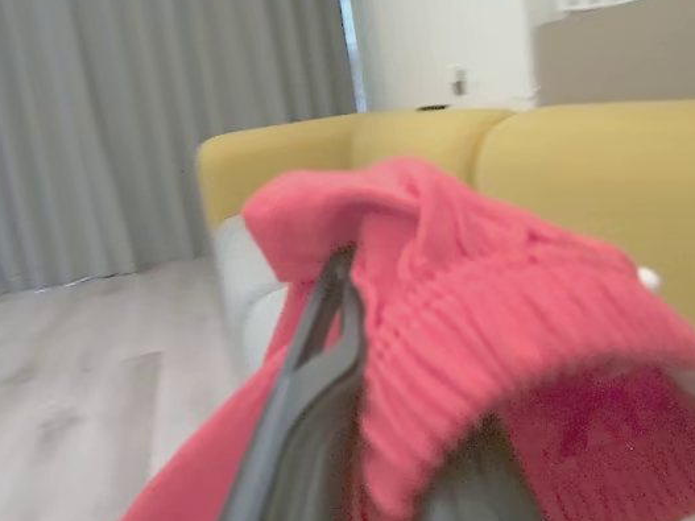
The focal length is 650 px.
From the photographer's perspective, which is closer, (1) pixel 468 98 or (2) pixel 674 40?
(2) pixel 674 40

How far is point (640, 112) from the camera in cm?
108.4

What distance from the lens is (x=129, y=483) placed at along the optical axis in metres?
1.490

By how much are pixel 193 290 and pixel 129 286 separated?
413 millimetres

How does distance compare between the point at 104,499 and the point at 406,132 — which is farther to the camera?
the point at 406,132

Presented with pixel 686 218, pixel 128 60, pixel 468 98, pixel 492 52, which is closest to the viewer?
pixel 686 218

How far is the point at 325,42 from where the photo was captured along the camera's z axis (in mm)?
3547

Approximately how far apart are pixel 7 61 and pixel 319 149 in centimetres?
171.0

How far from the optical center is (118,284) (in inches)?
127.50

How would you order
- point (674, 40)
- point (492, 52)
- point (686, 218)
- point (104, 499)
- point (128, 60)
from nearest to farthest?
point (686, 218) < point (674, 40) < point (104, 499) < point (492, 52) < point (128, 60)

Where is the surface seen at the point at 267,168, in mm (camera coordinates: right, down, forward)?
(-330, -386, 2667)

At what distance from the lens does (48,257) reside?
3384 mm

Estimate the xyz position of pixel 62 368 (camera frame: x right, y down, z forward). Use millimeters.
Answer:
(-958, 362, 2232)

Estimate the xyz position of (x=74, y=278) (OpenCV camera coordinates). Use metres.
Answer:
(-1.425, 0.092, 3.435)

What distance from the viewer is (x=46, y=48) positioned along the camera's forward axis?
3.200 m

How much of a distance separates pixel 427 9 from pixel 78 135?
6.330 feet

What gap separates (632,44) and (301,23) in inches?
96.04

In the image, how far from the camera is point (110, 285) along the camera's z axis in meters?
3.264

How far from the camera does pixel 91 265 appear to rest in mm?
3434

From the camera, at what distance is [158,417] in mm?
1772

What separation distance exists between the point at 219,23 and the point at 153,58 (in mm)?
395

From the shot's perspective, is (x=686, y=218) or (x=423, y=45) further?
(x=423, y=45)

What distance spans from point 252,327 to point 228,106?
2345 mm
